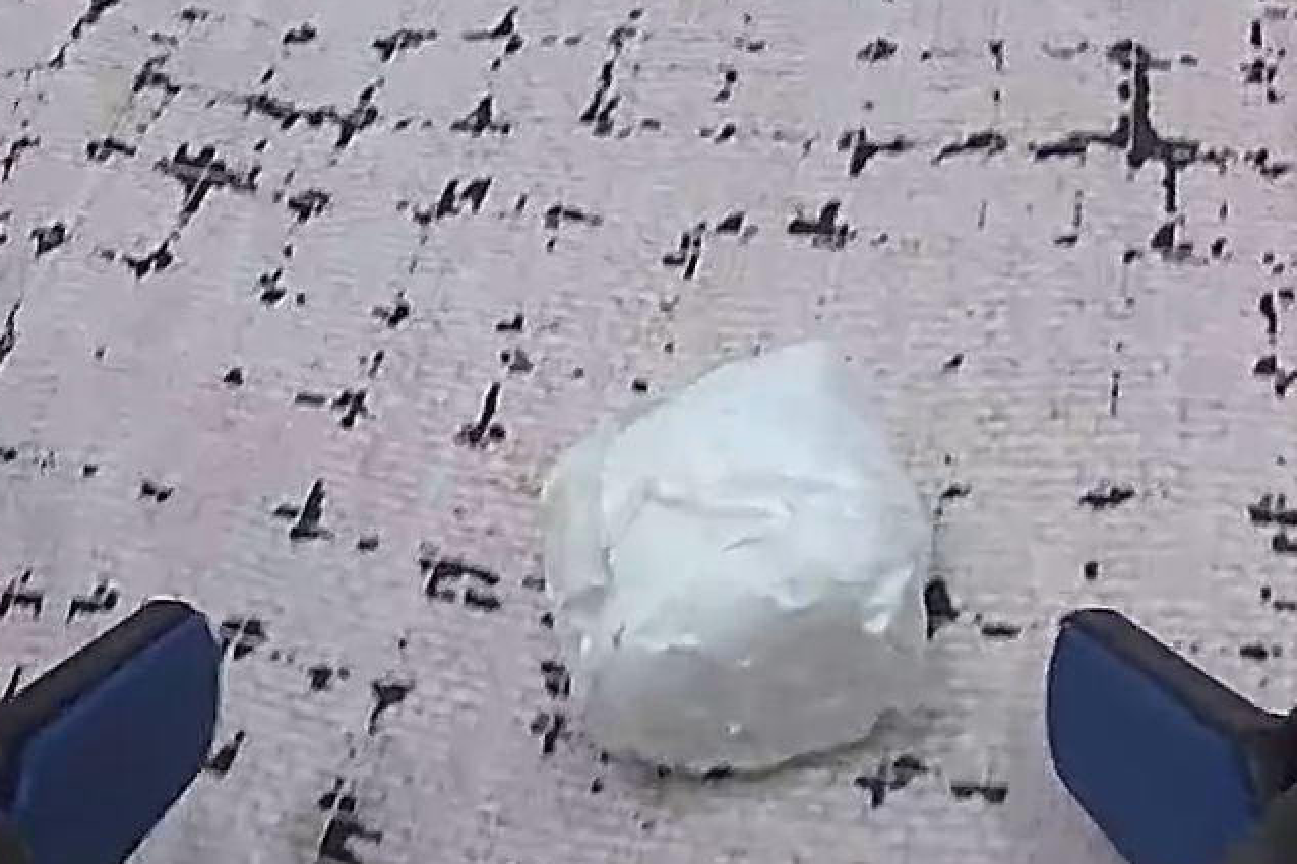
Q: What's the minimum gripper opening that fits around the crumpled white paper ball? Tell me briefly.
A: The breadth of the crumpled white paper ball is about 44 millimetres.
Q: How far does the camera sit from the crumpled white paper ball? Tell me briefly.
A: The crumpled white paper ball appears at a camera distance of 159 millimetres.
